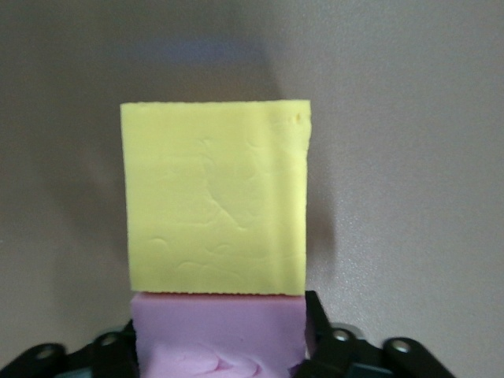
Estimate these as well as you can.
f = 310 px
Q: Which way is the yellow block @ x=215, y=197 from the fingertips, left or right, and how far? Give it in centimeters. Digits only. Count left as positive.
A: 0.3
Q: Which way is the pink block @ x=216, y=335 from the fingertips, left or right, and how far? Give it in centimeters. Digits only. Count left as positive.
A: 0.3
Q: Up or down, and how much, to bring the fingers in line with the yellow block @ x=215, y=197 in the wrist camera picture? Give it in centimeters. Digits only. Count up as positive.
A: 6.4
